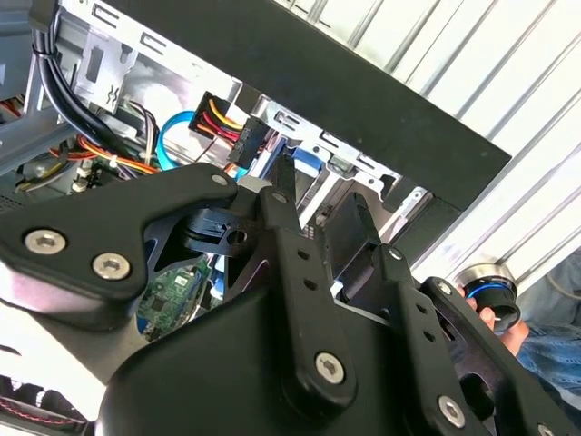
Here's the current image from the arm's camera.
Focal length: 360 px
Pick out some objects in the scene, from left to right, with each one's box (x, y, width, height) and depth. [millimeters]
- black cable bundle: [33, 17, 99, 142]; 212 mm
- orange wire: [79, 136, 80, 38]; 267 mm
- green circuit board: [137, 256, 74, 85]; 453 mm
- blue cable: [156, 111, 39, 60]; 181 mm
- black power connector: [189, 92, 42, 47]; 190 mm
- black power connector: [228, 116, 42, 53]; 168 mm

